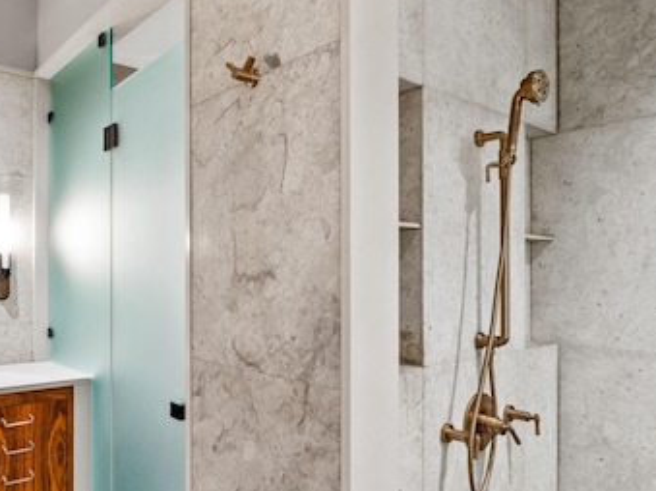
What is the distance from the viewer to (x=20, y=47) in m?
2.74

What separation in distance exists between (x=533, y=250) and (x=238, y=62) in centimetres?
130

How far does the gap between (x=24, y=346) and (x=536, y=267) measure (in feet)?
7.89

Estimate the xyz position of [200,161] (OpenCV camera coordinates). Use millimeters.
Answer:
(-362, -234, 1552)

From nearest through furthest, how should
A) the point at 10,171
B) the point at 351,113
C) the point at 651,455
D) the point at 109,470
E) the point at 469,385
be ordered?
1. the point at 351,113
2. the point at 469,385
3. the point at 651,455
4. the point at 109,470
5. the point at 10,171

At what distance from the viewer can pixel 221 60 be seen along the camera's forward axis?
149cm

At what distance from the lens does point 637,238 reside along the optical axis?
193 centimetres

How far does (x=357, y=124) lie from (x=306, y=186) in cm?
17

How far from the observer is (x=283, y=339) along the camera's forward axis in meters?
1.27

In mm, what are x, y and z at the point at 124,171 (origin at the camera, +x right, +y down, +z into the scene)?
(-803, -292, 2139)

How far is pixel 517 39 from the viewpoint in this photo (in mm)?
1881

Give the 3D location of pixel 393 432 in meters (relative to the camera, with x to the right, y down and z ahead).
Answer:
(0.13, 0.40, 1.22)

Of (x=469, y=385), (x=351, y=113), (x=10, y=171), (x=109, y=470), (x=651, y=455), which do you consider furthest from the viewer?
(x=10, y=171)

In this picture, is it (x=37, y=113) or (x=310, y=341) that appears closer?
(x=310, y=341)

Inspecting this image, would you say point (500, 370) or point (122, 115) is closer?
point (500, 370)

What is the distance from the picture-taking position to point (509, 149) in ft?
5.24

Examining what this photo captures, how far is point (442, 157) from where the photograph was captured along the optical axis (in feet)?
5.02

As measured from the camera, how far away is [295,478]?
4.04ft

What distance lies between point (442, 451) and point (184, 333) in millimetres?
788

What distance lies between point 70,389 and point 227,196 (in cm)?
149

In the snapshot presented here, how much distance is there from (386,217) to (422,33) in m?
0.56

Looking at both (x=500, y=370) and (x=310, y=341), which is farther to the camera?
(x=500, y=370)

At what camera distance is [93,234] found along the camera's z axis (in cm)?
236
